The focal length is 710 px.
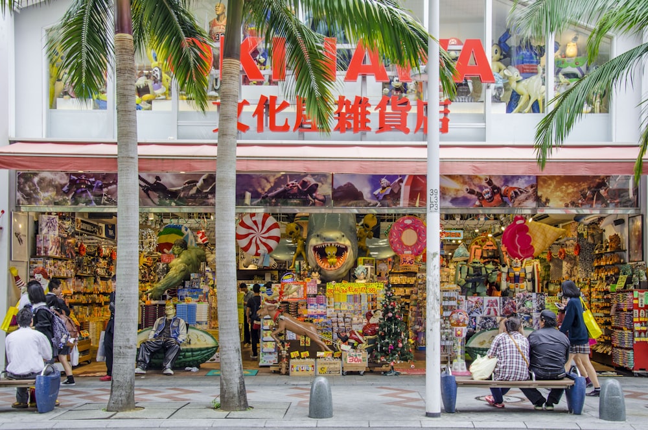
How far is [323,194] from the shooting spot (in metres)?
14.1

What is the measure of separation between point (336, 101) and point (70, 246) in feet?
22.0

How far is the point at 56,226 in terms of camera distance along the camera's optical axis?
1505cm

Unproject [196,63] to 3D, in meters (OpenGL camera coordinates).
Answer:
(-2.20, 2.61, -12.23)

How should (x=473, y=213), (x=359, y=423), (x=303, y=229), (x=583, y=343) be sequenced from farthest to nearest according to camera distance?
1. (x=303, y=229)
2. (x=473, y=213)
3. (x=583, y=343)
4. (x=359, y=423)

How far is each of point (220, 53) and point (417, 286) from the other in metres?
7.11

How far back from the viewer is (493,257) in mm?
17500

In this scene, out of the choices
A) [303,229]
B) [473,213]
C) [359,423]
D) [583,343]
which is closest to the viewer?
[359,423]

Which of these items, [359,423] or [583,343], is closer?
[359,423]

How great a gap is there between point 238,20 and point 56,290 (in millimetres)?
6109

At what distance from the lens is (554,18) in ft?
36.0

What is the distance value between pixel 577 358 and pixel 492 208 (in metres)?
3.64

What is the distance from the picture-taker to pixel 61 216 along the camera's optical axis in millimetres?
15516

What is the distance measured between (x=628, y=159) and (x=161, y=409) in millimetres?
9294

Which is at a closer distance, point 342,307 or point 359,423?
point 359,423

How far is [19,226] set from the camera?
14.3 meters

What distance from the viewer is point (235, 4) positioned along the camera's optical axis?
10.1 meters

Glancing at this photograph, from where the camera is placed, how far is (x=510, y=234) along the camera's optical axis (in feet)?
49.2

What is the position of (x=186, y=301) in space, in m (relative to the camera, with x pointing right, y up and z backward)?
(-2.99, -1.89, -15.43)

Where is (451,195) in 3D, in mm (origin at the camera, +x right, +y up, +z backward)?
(2546, 389, -14195)

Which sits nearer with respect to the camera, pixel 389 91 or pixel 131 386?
pixel 131 386

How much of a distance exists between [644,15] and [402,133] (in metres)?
5.53

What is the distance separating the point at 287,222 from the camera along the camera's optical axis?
707 inches
